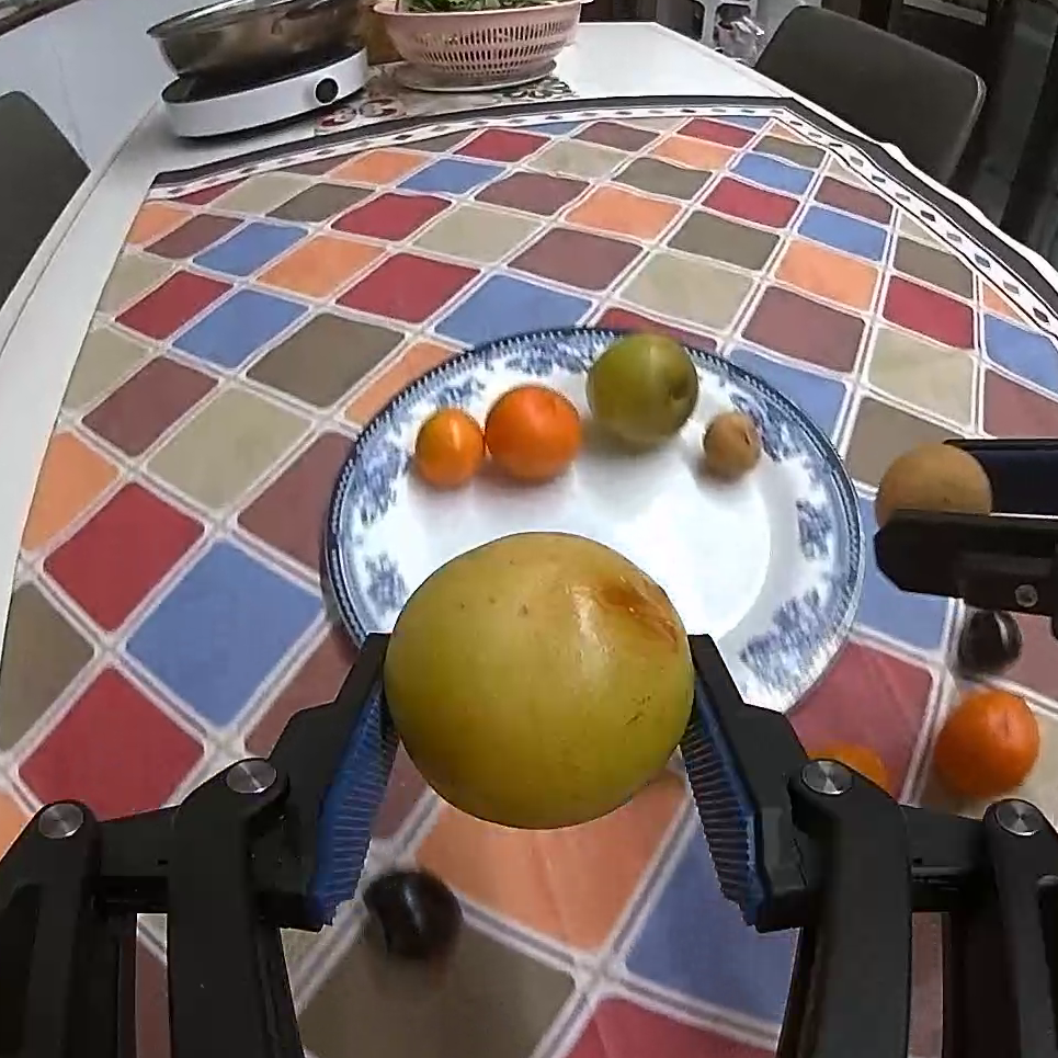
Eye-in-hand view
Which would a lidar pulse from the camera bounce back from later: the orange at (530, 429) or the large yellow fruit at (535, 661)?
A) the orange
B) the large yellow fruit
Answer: A) the orange
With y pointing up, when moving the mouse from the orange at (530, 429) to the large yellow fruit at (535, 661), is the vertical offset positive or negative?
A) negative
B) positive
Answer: A) negative
